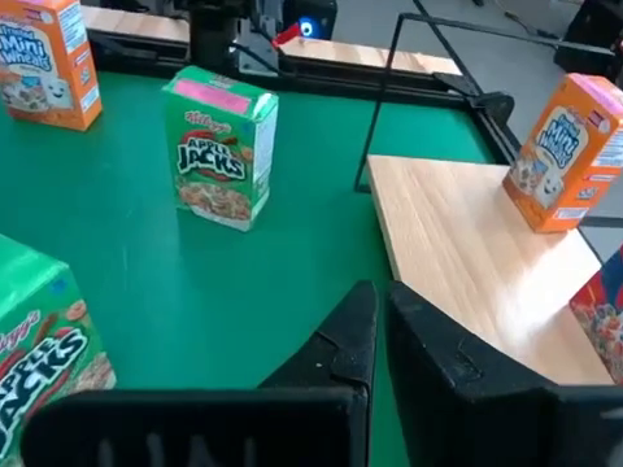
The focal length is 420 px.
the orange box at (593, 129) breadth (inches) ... 3.1
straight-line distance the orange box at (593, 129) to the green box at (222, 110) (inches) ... 10.9
